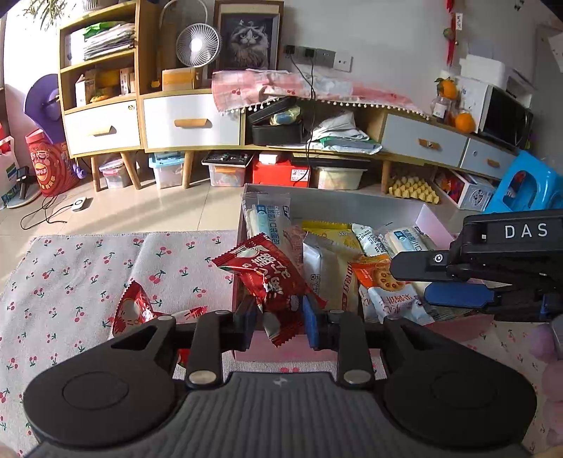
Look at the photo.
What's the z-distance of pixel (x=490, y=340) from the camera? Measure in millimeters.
About 200 mm.
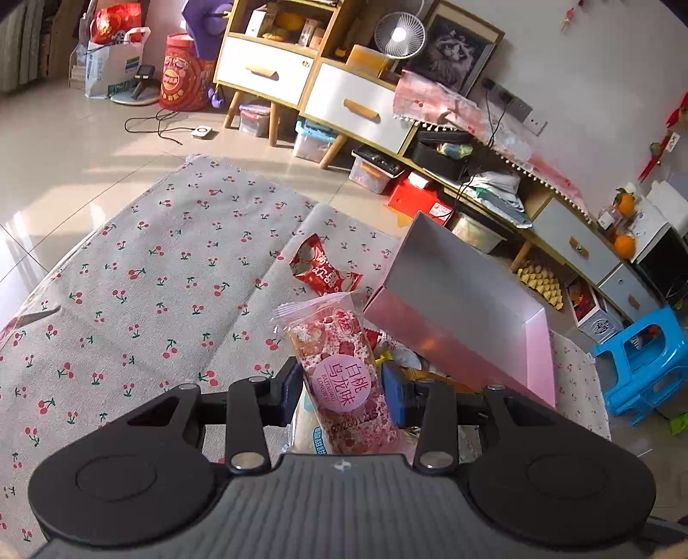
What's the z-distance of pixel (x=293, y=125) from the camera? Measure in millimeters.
About 1137 mm.
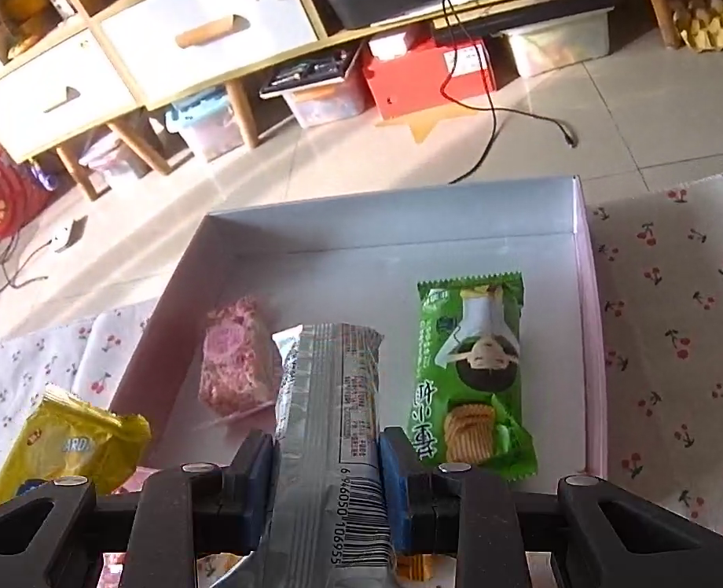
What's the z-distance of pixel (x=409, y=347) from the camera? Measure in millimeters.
About 331 mm.
